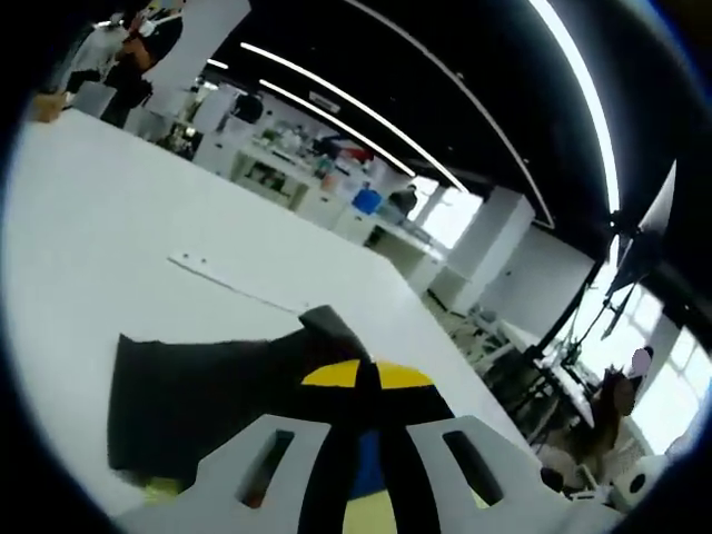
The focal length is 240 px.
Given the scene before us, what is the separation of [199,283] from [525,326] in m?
4.812

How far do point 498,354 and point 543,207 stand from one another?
10.495 feet

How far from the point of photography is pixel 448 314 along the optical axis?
150.08 inches

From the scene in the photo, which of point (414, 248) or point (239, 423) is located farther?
point (414, 248)

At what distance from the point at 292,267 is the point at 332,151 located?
5806 millimetres

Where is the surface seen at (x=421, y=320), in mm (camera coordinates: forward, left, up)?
(675, -162, -177)

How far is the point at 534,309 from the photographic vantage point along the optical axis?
3610 mm

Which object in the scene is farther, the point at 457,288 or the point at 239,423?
the point at 457,288

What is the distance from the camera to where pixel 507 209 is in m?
3.740

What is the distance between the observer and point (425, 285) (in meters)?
3.115

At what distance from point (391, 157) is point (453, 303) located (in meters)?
4.101

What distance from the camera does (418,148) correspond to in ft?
15.485

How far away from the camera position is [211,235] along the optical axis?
403mm

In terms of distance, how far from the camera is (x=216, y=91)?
137.7 centimetres

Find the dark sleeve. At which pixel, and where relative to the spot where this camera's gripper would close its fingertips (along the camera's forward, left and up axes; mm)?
[211,384], offset (48, 150, -71)

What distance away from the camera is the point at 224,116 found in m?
1.561

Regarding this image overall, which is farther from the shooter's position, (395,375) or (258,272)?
(258,272)

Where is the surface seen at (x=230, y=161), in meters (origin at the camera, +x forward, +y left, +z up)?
(1.717, 1.204, 0.884)

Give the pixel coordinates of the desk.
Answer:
(111, 223)
